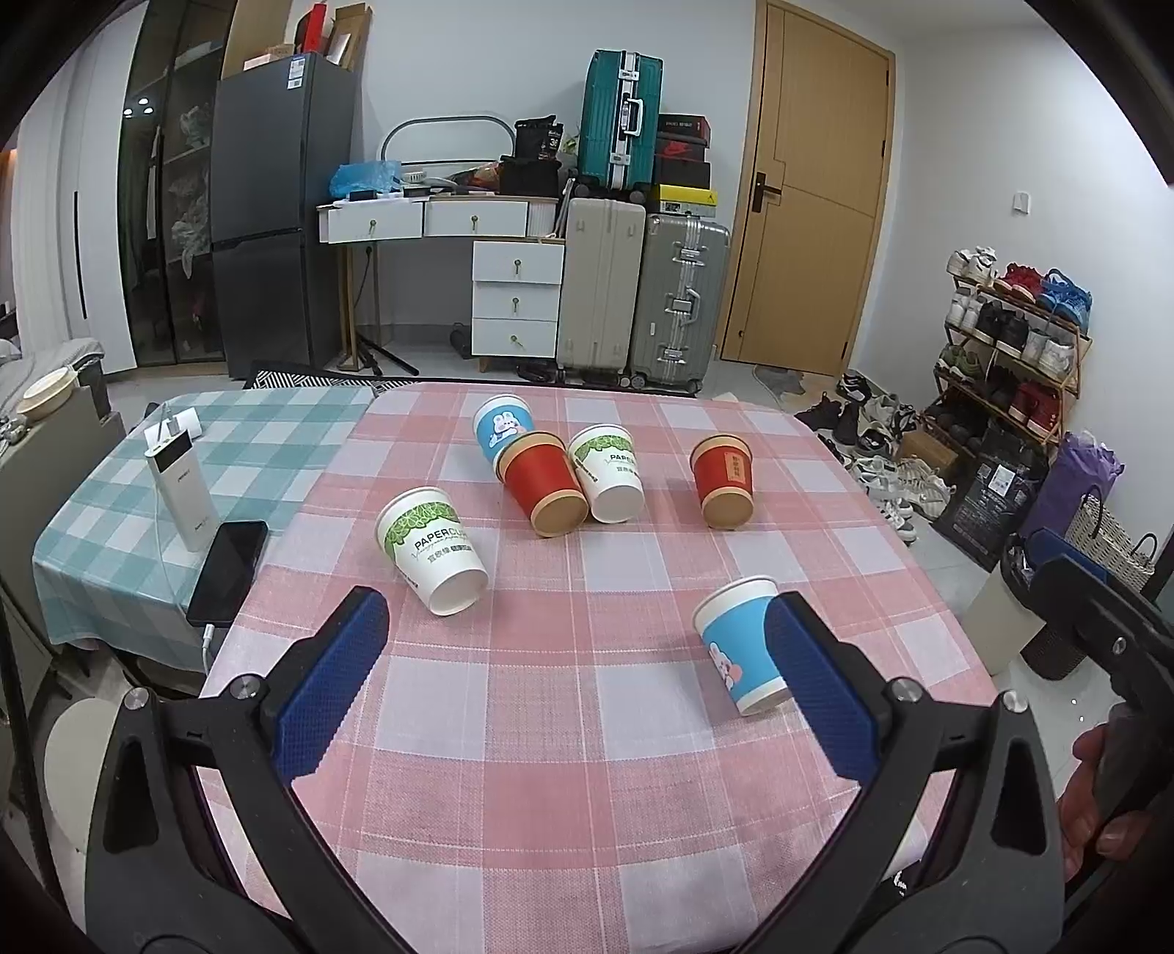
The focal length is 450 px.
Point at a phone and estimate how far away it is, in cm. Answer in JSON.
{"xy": [230, 564], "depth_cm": 41.3}
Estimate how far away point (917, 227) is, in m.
1.769
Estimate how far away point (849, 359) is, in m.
2.495
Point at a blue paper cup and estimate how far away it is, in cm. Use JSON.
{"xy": [727, 621], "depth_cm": 28.4}
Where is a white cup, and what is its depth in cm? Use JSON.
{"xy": [422, 534], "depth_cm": 32.2}
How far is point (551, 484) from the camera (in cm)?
40.7
